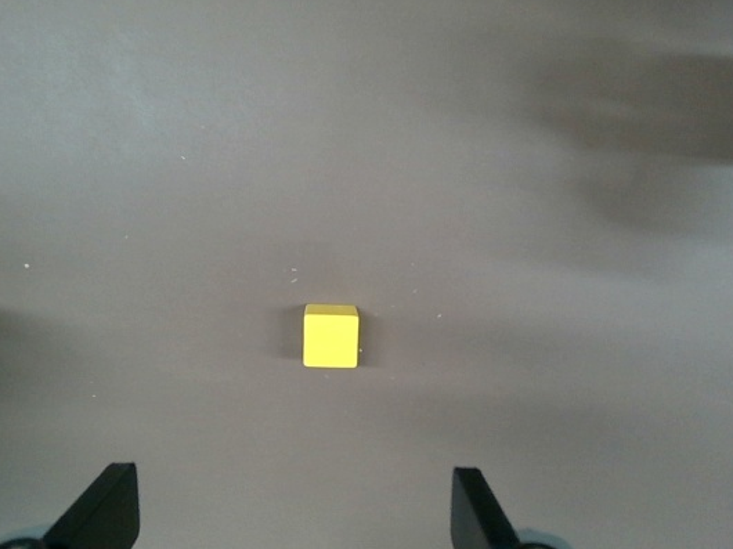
Confirm or deny: the block @ x=329, y=324 is wider than 8.6 cm.
No
Estimate depth: the block @ x=329, y=324. Tell me briefly.
49 cm, roughly.
